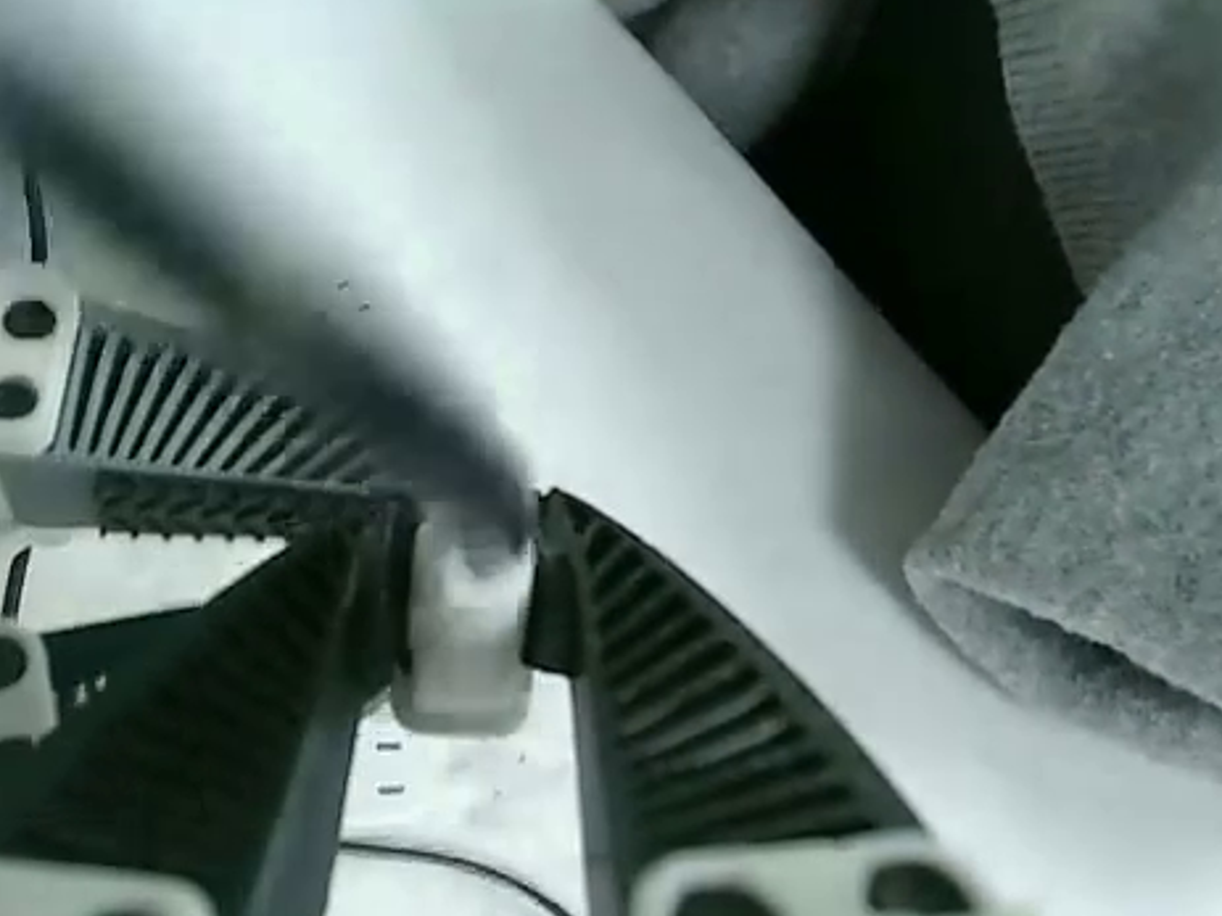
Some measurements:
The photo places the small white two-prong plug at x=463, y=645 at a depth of 0.12 m.
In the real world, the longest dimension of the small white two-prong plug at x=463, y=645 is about 0.02 m.
